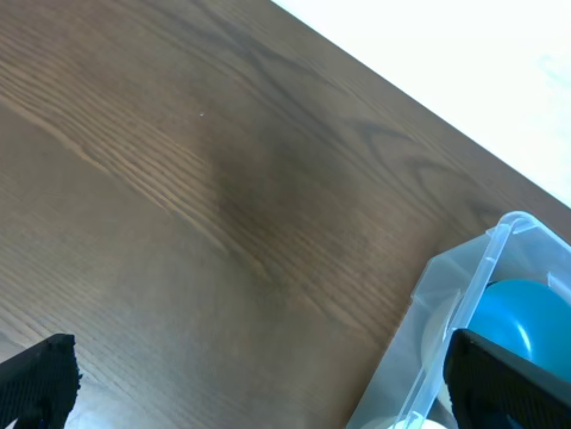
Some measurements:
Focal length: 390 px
- forward reach from the jaw tips to the container @ x=519, y=250: 278 mm
- lateral correction for the container @ x=519, y=250: Right
